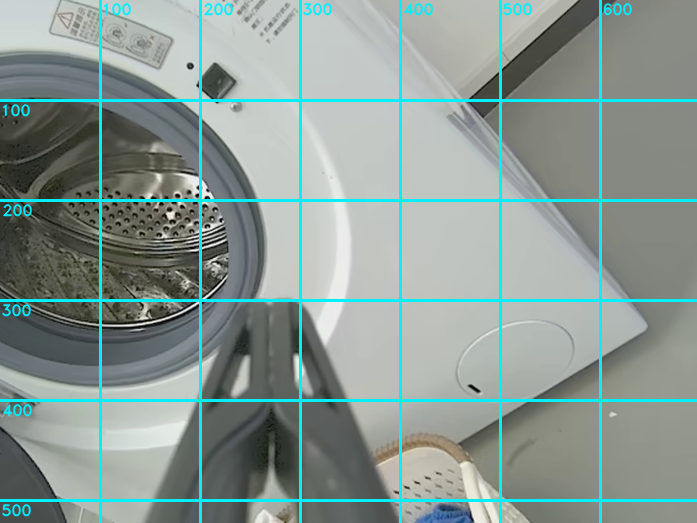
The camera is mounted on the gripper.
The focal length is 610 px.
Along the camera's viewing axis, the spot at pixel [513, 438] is 26.9 inches out.
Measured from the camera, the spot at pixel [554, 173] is 34.9 inches away.
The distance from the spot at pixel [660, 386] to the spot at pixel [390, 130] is 14.5 inches.
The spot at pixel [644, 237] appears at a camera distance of 28.3 inches.
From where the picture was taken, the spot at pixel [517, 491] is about 25.3 inches away.
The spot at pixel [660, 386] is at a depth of 23.9 inches.
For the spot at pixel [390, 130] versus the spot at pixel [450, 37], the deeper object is the spot at pixel [450, 37].
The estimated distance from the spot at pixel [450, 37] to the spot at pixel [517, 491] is 27.8 inches.
